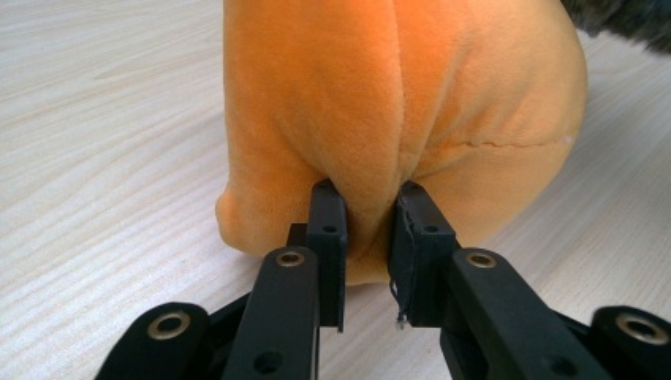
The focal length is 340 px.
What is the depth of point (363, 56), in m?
0.08
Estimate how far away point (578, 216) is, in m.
0.18
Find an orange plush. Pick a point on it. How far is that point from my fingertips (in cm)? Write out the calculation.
Where the fingertips would meet: at (365, 213), depth ≈ 11.4 cm
Orange plush: at (388, 92), depth ≈ 8.1 cm
Ahead = object depth - fingertip depth = 8.1 - 11.4 = -3.3 cm
Right of the fingertips ≈ 0.3 cm
Down from the fingertips ≈ -3.0 cm
Distance = sqrt(ahead^2 + right^2 + down^2) = sqrt((-3.3)^2 + 0.3^2 + (-3.0)^2) = 4.5 cm
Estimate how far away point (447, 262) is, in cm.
7.6
